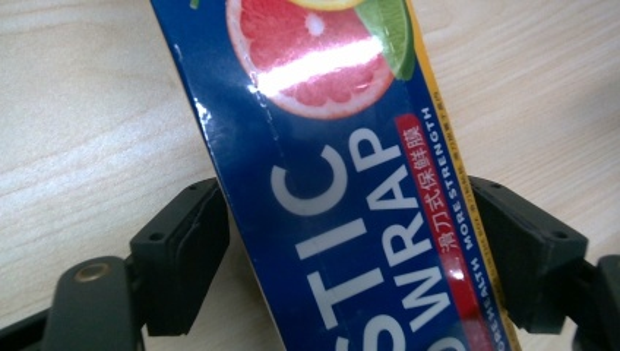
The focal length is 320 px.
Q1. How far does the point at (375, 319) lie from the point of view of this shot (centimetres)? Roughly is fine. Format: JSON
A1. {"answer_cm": 6}

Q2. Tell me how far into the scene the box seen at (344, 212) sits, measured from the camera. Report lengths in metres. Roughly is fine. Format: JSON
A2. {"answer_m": 0.06}

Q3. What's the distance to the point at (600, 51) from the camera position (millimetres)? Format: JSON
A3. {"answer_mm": 160}

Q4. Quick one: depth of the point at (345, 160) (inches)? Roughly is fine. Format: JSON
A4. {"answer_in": 2}

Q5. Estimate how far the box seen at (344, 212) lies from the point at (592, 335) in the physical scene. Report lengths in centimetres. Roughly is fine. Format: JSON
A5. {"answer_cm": 5}

